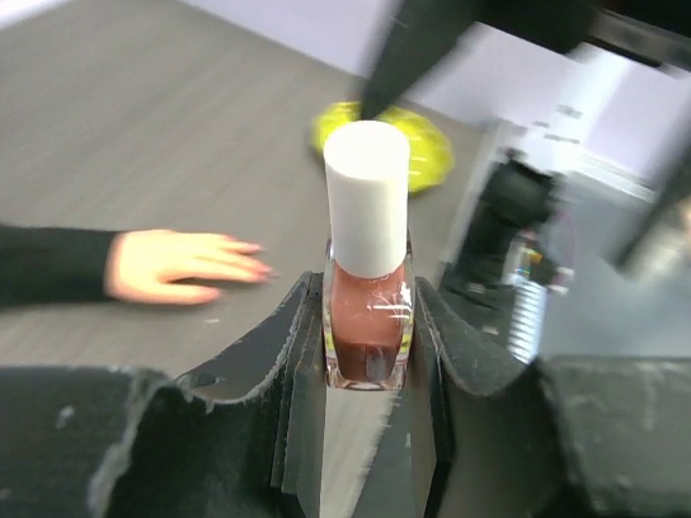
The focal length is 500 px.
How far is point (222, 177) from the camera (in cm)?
61.0
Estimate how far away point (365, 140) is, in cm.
8.6
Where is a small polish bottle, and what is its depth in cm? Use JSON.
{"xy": [368, 285], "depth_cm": 10.4}
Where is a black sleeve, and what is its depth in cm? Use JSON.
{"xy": [22, 265], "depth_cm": 42.2}
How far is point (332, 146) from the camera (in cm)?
8.6
